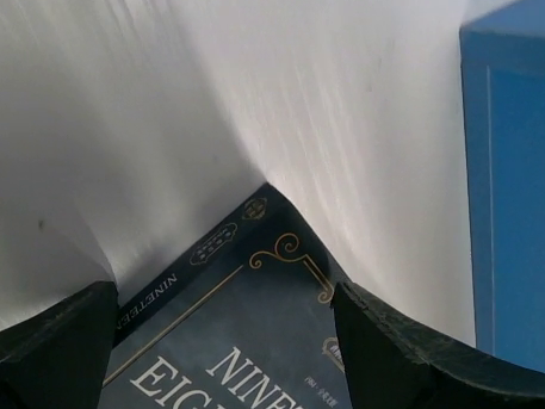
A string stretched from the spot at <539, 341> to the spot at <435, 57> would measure 17 centimetres.
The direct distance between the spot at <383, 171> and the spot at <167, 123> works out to 8 centimetres.
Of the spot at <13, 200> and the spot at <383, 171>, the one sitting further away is the spot at <383, 171>.
